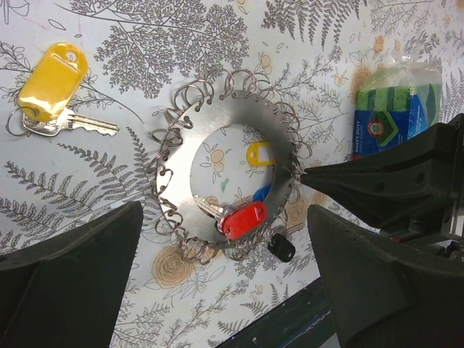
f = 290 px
**Question:** Horizontal alignment with the red key at (249, 217) requires moving which way, left or right? Tell me briefly.
**Answer:** To grasp the red key at (249, 217), the jaws have to slide right.

**Question:** Horizontal alignment with the black tag requires moving which way, left or right? Tell me briefly.
**Answer:** To grasp the black tag, the jaws have to slide right.

**Question:** Horizontal alignment with the yellow key at (55, 79) requires moving which way, left or right? Tell me briefly.
**Answer:** To grasp the yellow key at (55, 79), the jaws have to slide left.

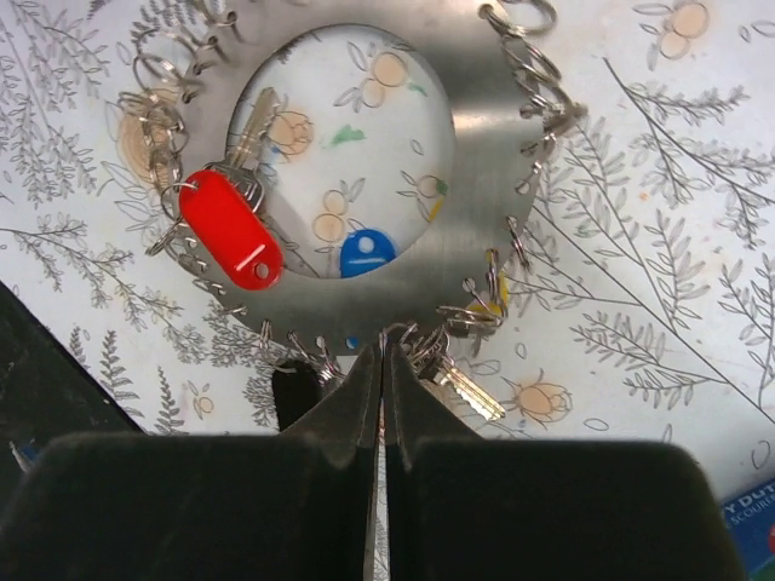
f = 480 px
**Question:** Horizontal alignment with the red key requires moving which way, left or right? Tell me briefly.
**Answer:** To grasp the red key, the jaws have to slide left.

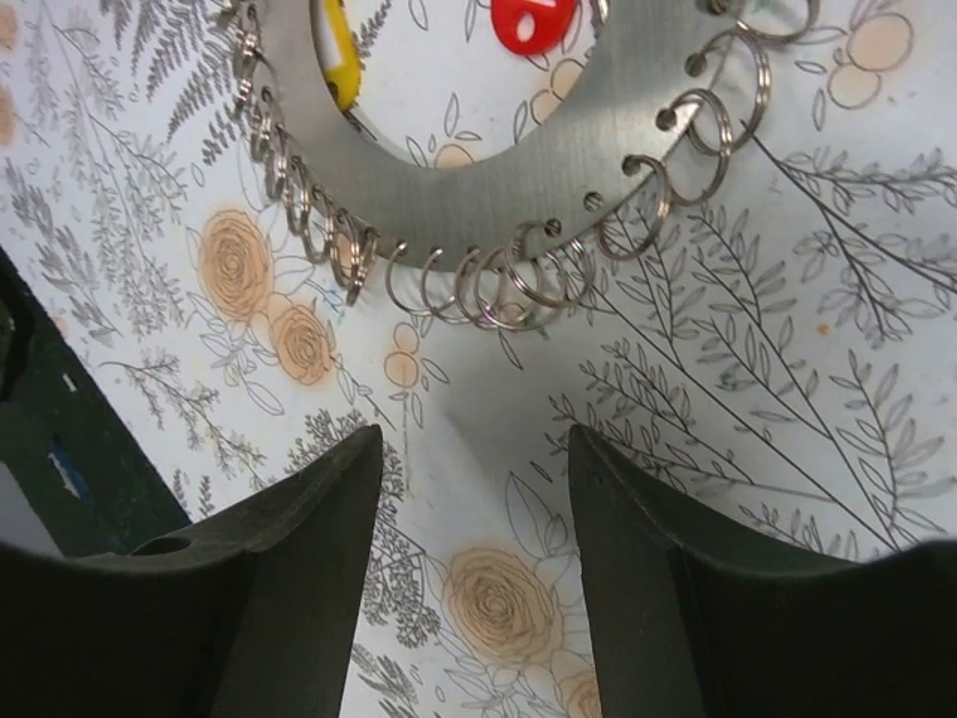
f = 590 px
**Question:** Horizontal alignment with the yellow tag requires moving which way, left or right? Tell me briefly.
**Answer:** To grasp the yellow tag, the jaws have to slide left.

